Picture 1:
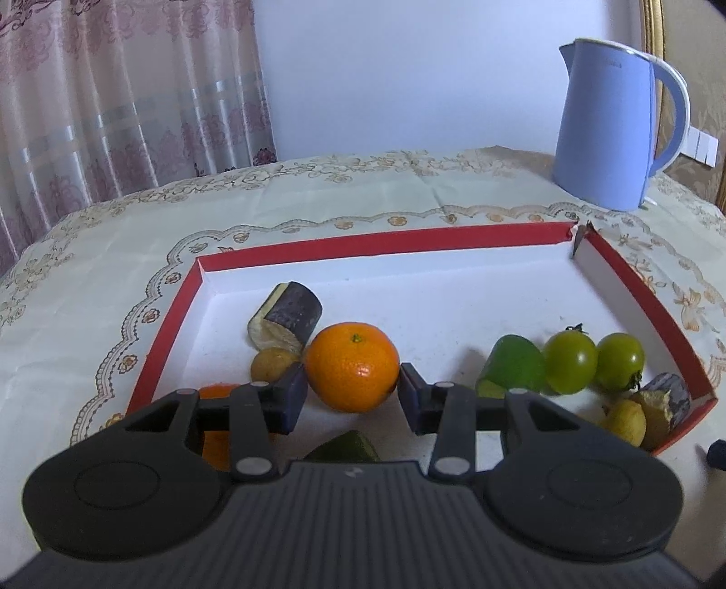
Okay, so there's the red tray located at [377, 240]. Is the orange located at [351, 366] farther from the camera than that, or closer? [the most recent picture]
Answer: Closer.
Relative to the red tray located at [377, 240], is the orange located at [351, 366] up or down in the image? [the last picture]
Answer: Down.
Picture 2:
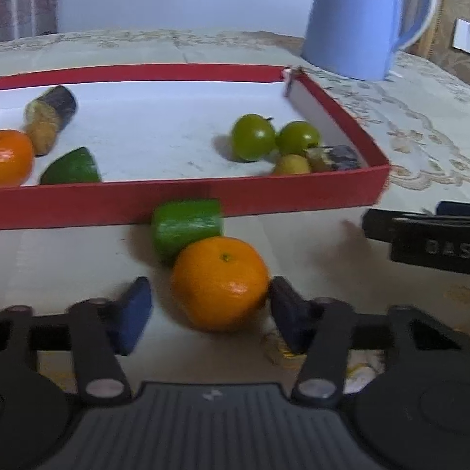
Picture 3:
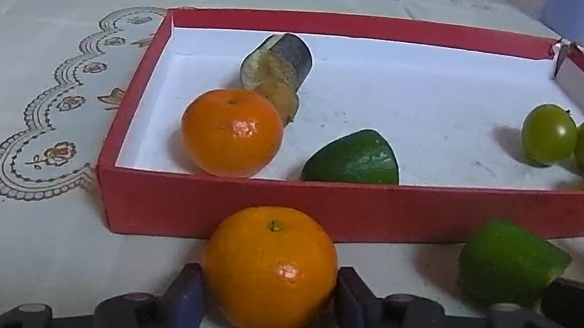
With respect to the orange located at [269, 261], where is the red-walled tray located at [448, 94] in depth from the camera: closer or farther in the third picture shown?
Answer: Farther.
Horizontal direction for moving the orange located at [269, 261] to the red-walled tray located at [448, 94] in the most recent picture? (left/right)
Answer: Right.
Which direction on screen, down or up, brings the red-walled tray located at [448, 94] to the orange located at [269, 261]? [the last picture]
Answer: Down.
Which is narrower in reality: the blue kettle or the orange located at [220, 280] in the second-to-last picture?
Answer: The orange.
